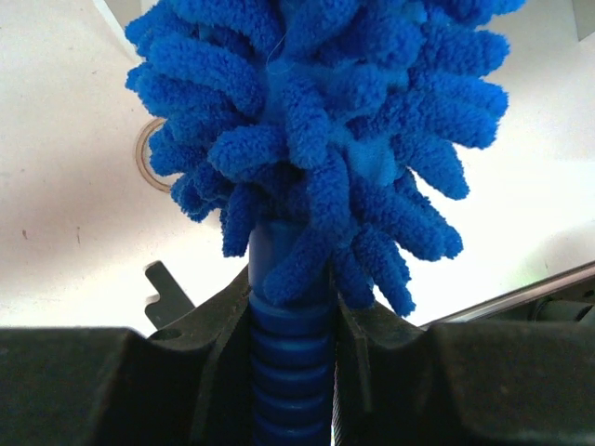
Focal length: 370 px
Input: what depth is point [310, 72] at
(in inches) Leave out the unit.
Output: 3.4
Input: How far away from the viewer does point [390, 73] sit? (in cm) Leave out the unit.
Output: 8.3
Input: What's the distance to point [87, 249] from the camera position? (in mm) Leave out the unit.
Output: 397
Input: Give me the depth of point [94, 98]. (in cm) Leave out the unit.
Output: 41.3
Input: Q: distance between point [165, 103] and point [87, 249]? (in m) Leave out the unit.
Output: 0.367
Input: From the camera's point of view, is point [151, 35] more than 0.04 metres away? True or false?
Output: true
